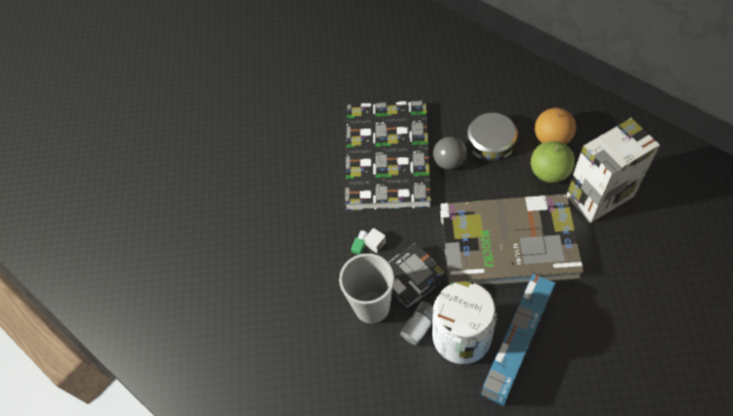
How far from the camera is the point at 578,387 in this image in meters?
1.020

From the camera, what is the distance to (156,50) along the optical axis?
4.674ft

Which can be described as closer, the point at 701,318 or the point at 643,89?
the point at 701,318

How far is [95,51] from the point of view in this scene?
56.61 inches

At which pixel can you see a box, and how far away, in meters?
(517,339), 1.013 meters

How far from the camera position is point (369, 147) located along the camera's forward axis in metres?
1.236

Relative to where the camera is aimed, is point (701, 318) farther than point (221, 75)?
No

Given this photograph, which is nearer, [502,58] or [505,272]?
[505,272]

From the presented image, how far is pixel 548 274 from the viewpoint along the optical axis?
1086mm

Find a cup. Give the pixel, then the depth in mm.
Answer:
(368,286), 1101 mm

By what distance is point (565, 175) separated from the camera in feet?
3.798

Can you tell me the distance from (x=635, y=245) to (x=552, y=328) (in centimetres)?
20.1

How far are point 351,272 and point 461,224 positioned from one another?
0.701 ft

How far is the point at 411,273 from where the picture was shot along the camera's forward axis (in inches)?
43.31

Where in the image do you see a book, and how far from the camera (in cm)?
(387, 156), 122.3 cm

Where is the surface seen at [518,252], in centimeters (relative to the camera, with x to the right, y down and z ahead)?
(24.2, 7.1, 110.8)

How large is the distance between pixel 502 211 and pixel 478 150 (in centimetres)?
12.6

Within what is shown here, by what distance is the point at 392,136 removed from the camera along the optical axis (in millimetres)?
1243

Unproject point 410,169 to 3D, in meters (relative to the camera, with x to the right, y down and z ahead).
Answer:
(0.076, -0.067, 1.206)

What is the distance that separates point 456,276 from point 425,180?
0.611 ft
